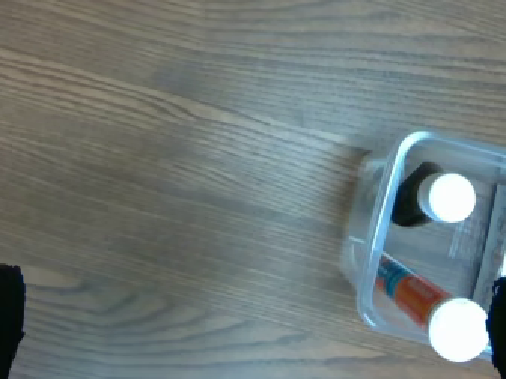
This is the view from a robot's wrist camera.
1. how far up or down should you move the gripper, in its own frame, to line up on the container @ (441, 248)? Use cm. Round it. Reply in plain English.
The up/down offset of the container @ (441, 248) from the tool axis, in the gripper frame, is 21 cm down.
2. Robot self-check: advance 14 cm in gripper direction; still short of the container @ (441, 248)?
yes
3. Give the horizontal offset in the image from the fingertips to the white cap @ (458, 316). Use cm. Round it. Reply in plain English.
Laterally, the white cap @ (458, 316) lies away from the gripper tips by 11 cm to the right.
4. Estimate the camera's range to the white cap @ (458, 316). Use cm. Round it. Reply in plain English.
The white cap @ (458, 316) sits 27 cm from the camera.
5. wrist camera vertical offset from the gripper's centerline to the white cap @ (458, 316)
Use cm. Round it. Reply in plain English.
On the wrist cam picture, the white cap @ (458, 316) is away from where the fingers aim, vertically, by 14 cm down.
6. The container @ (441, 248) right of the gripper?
yes
